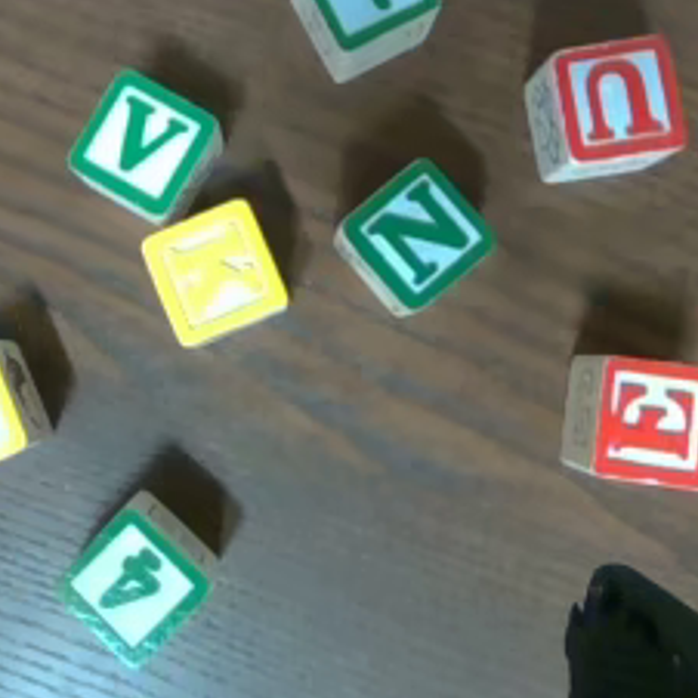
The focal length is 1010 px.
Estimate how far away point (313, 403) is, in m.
0.283
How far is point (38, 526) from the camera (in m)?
0.284
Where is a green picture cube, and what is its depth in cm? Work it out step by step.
Pixel: (146, 146)
Edge pixels: (115, 202), (178, 96)
Size in the image = sqrt((178 - 115)**2 + (202 - 96)**2) = 123 px
Real size ~ 3.2 cm
Distance = focal length * real size / size in the image = 1010 * 3.2 / 123 = 26.3 cm
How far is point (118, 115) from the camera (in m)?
0.262
